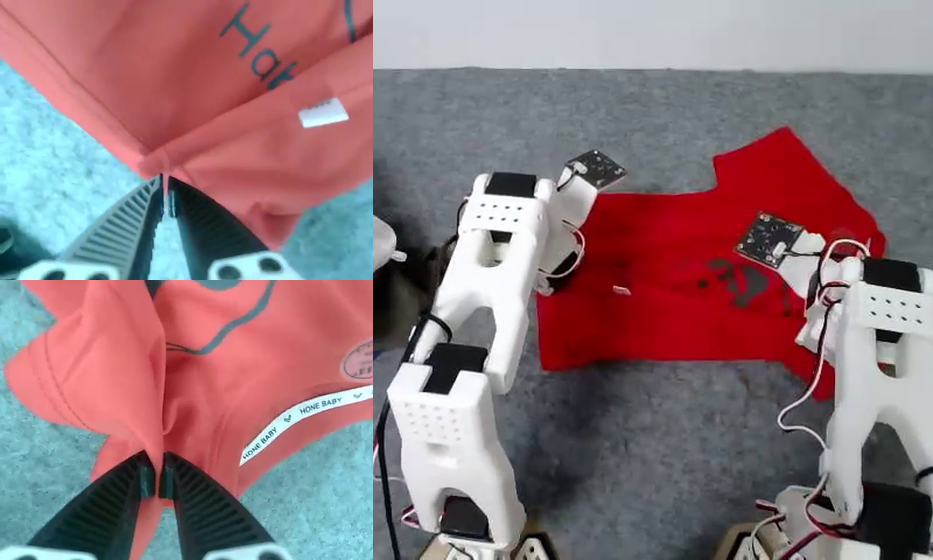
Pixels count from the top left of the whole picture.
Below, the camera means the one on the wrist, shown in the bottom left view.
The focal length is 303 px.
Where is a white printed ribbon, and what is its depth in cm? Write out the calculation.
Pixel: (293, 419)
Endpoints: (246, 446), (369, 385)
Span in pixels = √((369 − 246)² + (446 − 385)²) = 137 px
Physical span ≈ 7.9 cm
Distance from the camera = focal length × physical span / span in pixels = 303 × 7.9 / 137 = 17.5 cm
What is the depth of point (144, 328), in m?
0.14
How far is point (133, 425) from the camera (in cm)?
13.2
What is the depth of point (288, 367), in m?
0.17
